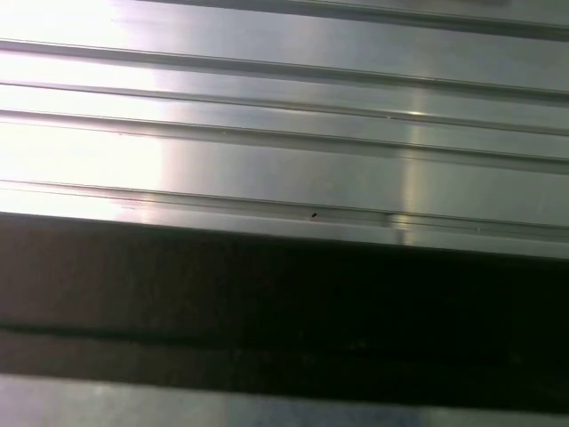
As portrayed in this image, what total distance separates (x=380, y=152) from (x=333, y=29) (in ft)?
0.242

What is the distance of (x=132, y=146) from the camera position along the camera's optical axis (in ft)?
0.660

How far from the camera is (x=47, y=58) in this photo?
0.641 ft

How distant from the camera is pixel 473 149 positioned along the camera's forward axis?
0.202m

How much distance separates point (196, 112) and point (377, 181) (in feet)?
0.364

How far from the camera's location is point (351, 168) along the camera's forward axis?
8.09 inches

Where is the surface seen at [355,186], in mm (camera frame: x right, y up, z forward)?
(42, 19, 206)

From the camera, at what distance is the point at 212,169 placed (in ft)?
0.667

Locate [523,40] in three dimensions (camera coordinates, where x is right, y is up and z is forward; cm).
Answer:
(13.7, 10.2, 19.9)

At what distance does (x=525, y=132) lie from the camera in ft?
0.654

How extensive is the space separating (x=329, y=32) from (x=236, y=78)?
5.8cm

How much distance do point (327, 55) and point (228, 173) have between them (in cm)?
8.7

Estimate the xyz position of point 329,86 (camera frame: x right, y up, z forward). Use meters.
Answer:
(0.026, 0.074, 0.197)

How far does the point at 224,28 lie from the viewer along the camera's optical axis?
0.195 metres

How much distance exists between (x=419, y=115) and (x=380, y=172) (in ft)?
0.125

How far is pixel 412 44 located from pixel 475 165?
0.079 m

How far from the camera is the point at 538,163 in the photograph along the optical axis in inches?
8.00

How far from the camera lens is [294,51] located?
0.641ft
